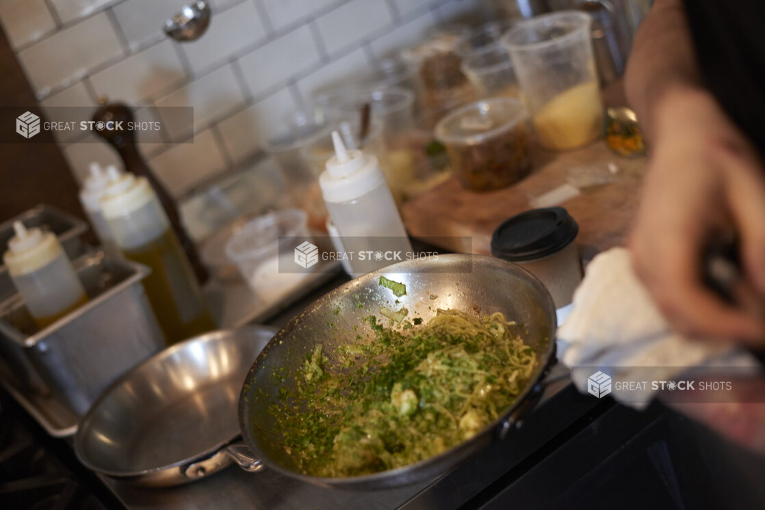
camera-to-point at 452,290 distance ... 88cm
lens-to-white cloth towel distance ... 70cm
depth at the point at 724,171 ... 65cm
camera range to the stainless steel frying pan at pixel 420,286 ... 89cm
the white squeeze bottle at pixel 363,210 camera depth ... 97cm
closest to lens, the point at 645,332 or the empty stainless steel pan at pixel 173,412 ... the point at 645,332
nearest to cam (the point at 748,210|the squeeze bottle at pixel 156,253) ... the point at 748,210
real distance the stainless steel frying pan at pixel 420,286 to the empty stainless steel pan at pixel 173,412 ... 30cm
